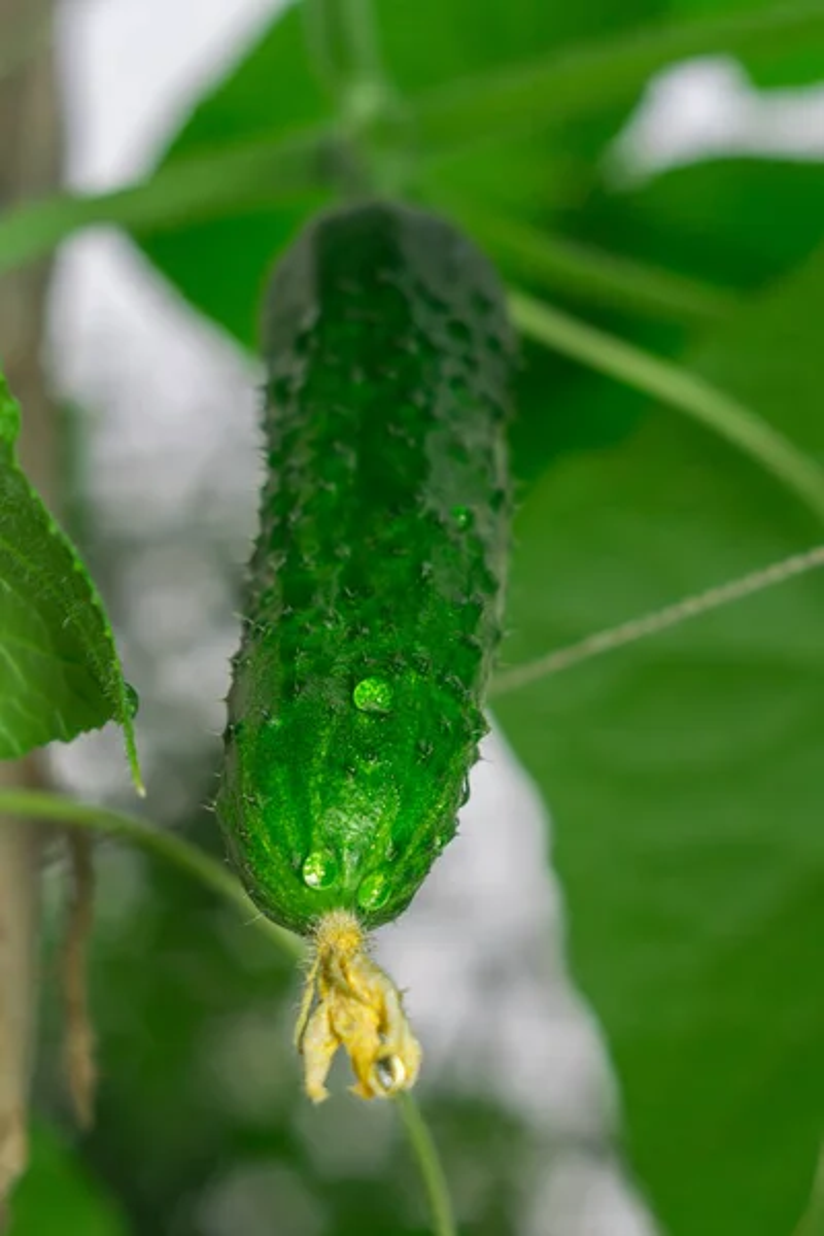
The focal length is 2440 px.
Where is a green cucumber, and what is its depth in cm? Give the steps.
Pixel: (371, 567)
Opposite edges: (310, 932), (408, 209)
Apparent size = √((408 − 310)² + (932 − 209)²) = 730 px
True size ≈ 9.2 cm
Depth = focal length × true size / apparent size = 2440 × 9.2 / 730 = 30.8 cm
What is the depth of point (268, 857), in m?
0.27
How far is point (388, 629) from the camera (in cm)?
29.3
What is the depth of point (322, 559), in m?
0.31
